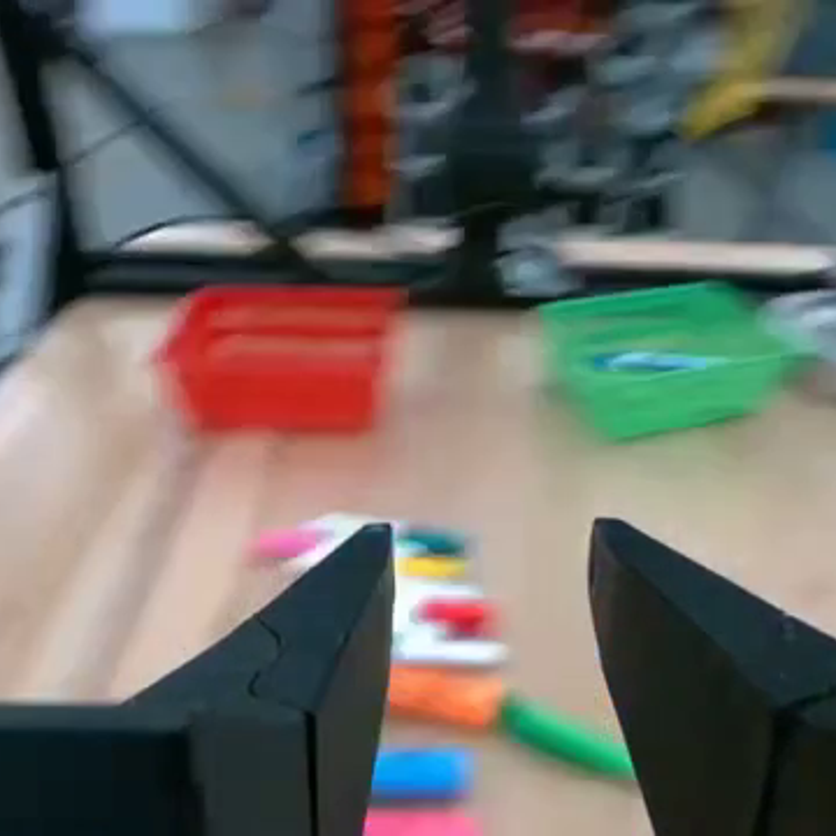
How much reach is still needed along the approach axis to get level with the orange marker at (458, 697) in centimetres? No need to be exact. Write numbers in words.
Answer: seventeen centimetres
the blue marker at (421, 776) less than 40 centimetres from the end effector fingertips
Write 1 for yes and 0 for no.
Answer: 1
Using the camera on the wrist, should the hand be nudged up or down to point right at the orange marker at (458, 697)?
Answer: down
